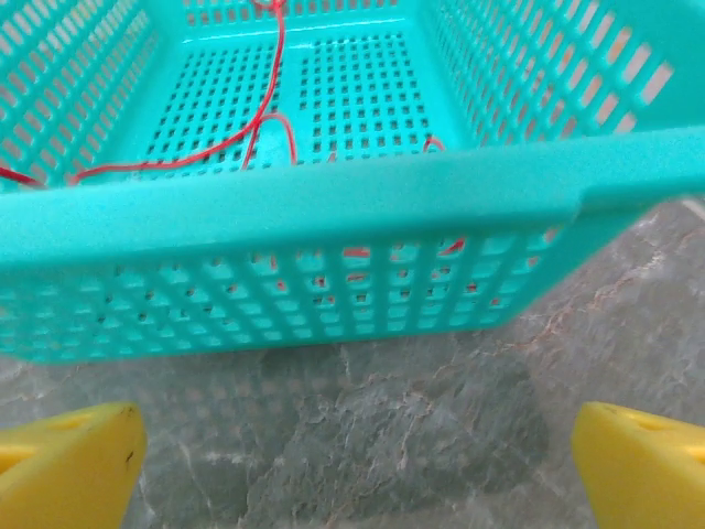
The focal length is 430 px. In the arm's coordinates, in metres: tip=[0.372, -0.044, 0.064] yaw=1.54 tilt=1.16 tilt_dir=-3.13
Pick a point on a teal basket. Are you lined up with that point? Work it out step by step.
Teal basket: pixel (331, 204)
Spot straight below the gripper: (374, 483)
Error right in the image ≈ 0.001 m
Error up in the image ≈ 0.012 m
Image right, in the arm's axes = (cos(yaw), sin(yaw)) = (cos(1.54), sin(1.54)) = (0.031, 1.000)
Image up, in the arm's axes = (-sin(yaw), cos(yaw)) = (-1.000, 0.031)
Move = error right * image right + error up * image up = 0.001 * (0.031, 1.000) + 0.012 * (-1.000, 0.031) = (-0.012, 0.001) m
Target = tip + move = (0.372, -0.044) + (-0.012, 0.001) = (0.360, -0.043) m
Distance to move = sqrt((-0.012)^2 + 0.001^2) = 0.012 m
Lined up (within 0.02 m)? 0.012 < 0.02, so yes
